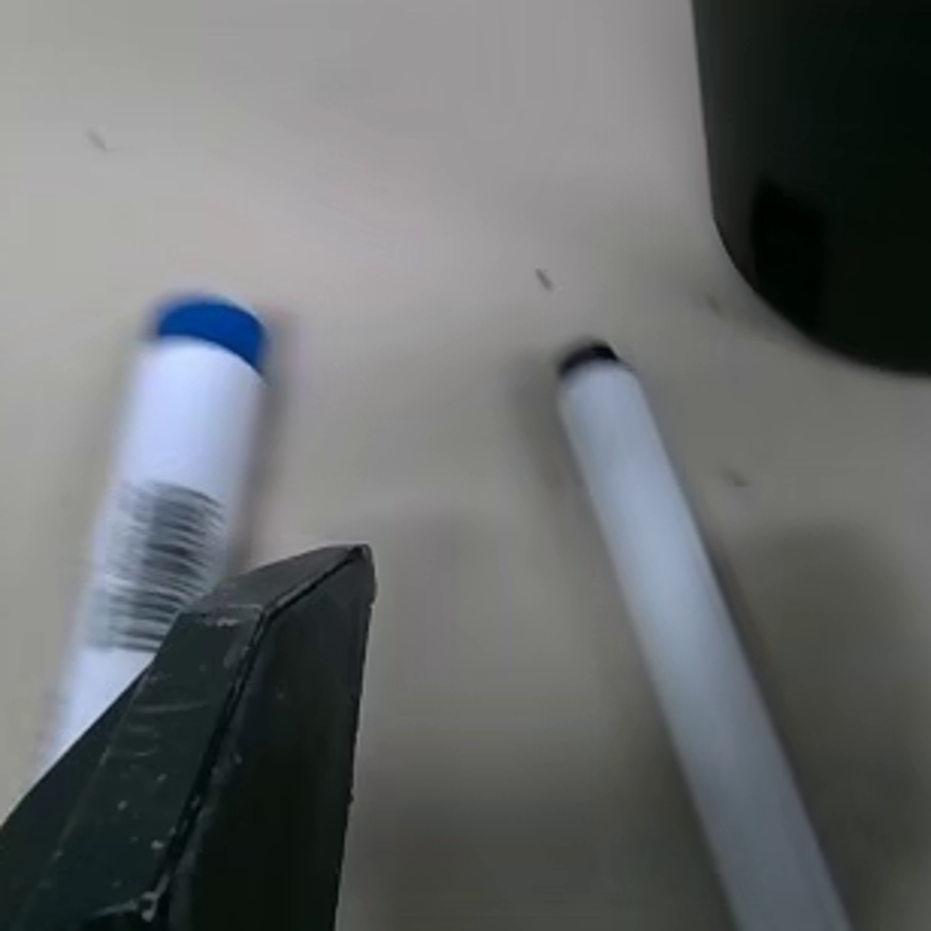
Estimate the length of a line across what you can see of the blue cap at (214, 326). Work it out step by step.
True size ≈ 1.3 cm
Endpoints: (157, 310), (267, 342)
Size in pixels = sqrt((267 - 157)^2 + (342 - 310)^2) = 115 px
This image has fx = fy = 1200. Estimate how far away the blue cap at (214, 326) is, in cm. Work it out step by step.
Distance = focal length * true size / size in pixels = 1200 * 1.3 / 115 = 13.6 cm
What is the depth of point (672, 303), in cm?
14.6
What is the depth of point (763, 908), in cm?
10.4
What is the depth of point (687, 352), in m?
0.14
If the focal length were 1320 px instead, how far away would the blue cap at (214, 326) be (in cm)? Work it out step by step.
Distance = focal length * true size / size in pixels = 1320 * 1.3 / 115 = 14.9 cm
